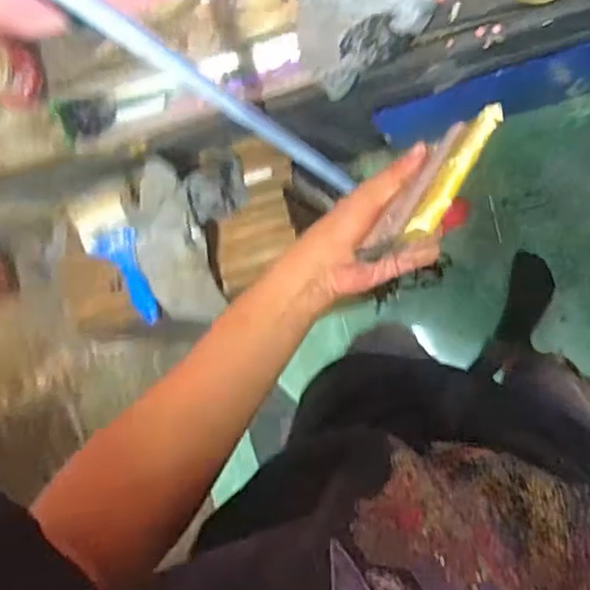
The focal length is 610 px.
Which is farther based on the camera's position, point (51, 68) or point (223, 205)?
point (223, 205)

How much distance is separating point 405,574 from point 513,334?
1.228m

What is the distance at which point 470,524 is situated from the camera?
324 mm

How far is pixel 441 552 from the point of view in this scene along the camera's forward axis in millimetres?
292

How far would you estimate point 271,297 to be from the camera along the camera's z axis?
0.484m

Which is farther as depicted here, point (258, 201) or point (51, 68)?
point (258, 201)

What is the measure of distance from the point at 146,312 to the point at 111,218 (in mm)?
160

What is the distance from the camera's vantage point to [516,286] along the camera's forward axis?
140.4cm

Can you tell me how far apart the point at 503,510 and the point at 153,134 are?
0.625 metres

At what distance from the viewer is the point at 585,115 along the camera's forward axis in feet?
4.153

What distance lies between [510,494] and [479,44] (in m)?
0.529

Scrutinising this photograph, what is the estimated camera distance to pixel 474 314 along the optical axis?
144.6 centimetres

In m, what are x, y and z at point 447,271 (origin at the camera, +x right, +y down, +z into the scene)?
(0.373, -0.058, 1.444)

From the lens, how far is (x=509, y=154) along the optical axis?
1.343 m

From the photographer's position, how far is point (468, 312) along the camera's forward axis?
56.98 inches

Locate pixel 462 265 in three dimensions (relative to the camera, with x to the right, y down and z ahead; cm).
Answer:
(40.8, -7.2, 143.1)

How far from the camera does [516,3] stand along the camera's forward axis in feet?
2.096

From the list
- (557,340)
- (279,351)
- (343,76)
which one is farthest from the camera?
(557,340)

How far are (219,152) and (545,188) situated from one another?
2.588 ft

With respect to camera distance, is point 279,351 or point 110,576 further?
point 279,351

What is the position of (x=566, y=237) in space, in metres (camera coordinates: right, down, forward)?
(0.654, -0.136, 1.370)

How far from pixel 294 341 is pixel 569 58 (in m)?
1.074

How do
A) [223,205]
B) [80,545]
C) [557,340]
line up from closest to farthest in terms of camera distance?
[80,545] → [223,205] → [557,340]
